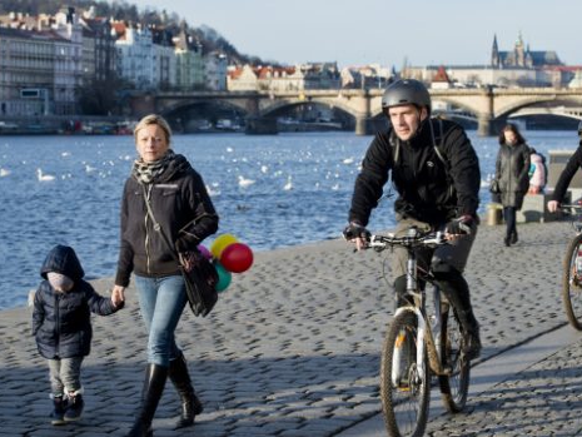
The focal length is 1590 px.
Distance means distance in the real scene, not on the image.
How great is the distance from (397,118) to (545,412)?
1.56 meters

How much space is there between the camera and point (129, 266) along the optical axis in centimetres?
688

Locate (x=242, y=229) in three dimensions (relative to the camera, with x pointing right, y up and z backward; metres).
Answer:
(-1.00, -0.23, -32.35)

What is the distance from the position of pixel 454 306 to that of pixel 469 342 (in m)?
0.23

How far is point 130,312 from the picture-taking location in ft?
36.2

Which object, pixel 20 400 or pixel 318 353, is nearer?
pixel 20 400

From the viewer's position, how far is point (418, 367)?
643 centimetres

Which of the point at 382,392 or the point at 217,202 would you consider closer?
the point at 382,392

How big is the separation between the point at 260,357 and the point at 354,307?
104 inches

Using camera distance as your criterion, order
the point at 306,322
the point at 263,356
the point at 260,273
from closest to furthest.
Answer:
the point at 263,356 → the point at 306,322 → the point at 260,273

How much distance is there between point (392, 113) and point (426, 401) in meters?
1.23

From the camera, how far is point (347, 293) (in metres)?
12.4

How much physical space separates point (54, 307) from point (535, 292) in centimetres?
622

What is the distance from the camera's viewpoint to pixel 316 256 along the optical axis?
16.2m

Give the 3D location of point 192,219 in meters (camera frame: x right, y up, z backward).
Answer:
(-0.42, -0.01, -6.74)

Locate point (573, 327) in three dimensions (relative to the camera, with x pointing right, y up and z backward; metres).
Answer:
(1.80, -0.69, -10.07)

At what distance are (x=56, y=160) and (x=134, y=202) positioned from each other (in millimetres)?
74089

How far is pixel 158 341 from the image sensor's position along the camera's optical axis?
6.65 meters

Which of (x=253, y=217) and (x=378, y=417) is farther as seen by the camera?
(x=253, y=217)

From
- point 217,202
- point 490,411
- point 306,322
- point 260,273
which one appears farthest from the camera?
point 217,202

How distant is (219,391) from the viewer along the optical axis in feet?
25.6

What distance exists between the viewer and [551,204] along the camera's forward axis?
1011 centimetres

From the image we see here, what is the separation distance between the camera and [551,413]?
7183mm
